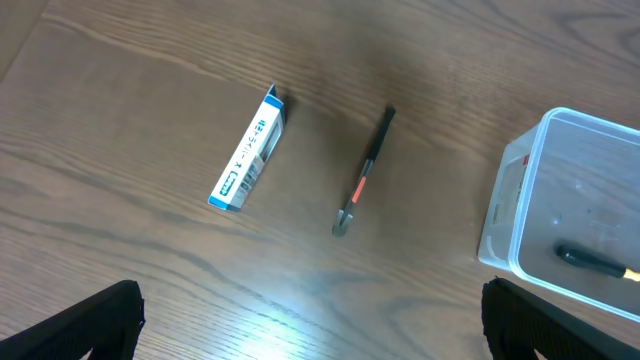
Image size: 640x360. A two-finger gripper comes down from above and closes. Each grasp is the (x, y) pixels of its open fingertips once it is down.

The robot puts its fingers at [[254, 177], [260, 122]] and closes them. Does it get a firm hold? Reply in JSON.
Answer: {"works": false, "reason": "too_narrow"}

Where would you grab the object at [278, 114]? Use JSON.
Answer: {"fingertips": [[232, 143], [281, 157]]}

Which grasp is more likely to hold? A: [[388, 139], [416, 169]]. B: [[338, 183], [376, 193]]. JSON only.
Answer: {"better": "B", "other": "misses"}

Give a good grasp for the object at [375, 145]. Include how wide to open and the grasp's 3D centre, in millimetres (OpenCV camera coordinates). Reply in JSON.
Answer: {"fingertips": [[349, 178], [370, 187]], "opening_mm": 29, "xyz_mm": [48, 3, 413]}

